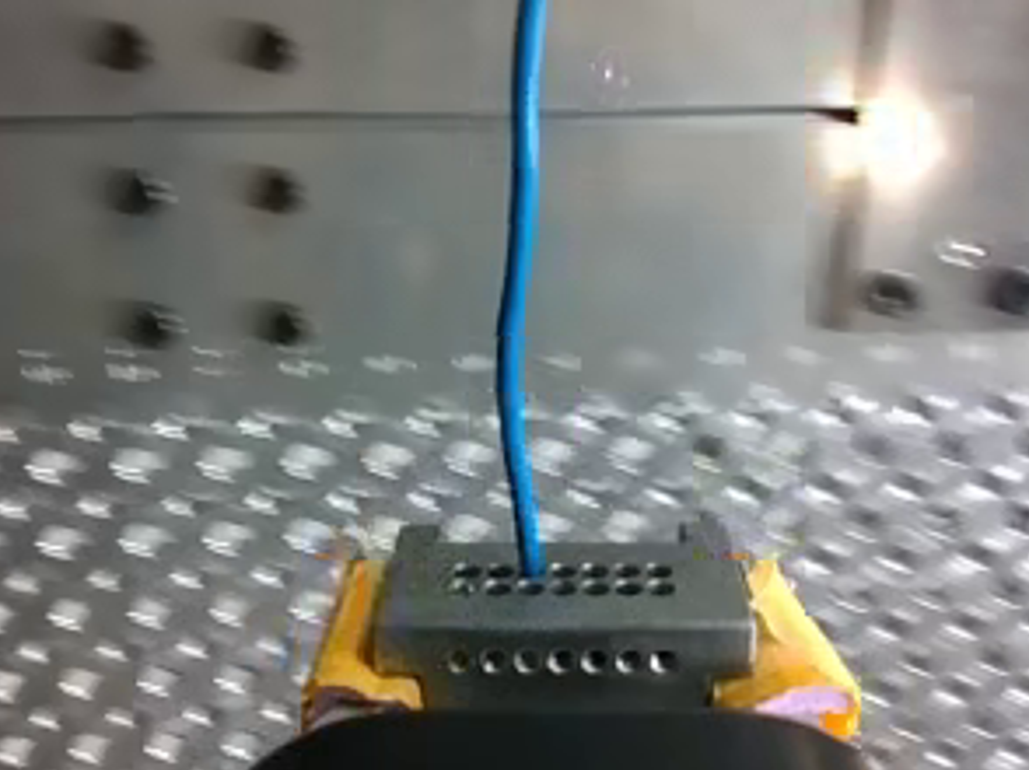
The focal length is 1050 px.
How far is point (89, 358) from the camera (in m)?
0.247
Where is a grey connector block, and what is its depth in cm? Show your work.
Position in the image: (617, 635)
Edges: (375, 620), (749, 611)
Apparent size = sqrt((749 - 375)**2 + (620 - 611)**2) = 374 px
Physical size ~ 4.0 cm
Distance from the camera = focal length * physical size / apparent size = 1050 * 4.0 / 374 = 11.2 cm
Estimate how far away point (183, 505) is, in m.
0.259
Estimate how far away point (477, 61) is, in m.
0.229
